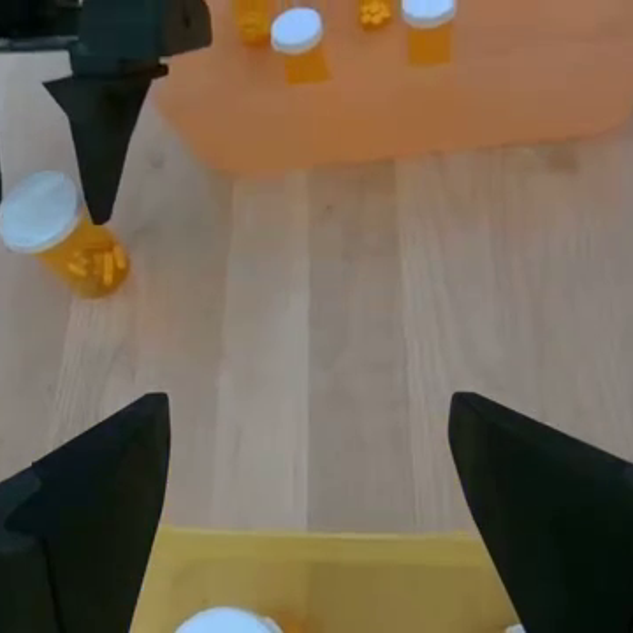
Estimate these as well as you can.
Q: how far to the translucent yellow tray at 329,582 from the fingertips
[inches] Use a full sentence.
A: Measured from the fingertips, the translucent yellow tray at 329,582 is 6.3 in away.
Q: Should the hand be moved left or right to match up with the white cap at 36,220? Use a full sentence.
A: In this image, the white cap at 36,220 sits on the gripper's left.
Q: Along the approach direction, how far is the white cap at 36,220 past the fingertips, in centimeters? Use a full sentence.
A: Along the gripper's pointing direction, the white cap at 36,220 lies ahead of the fingertips by 17.9 cm.
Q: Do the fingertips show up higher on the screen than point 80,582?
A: Yes.
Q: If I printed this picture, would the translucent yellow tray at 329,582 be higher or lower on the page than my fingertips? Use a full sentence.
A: The translucent yellow tray at 329,582 is lower in the picture.
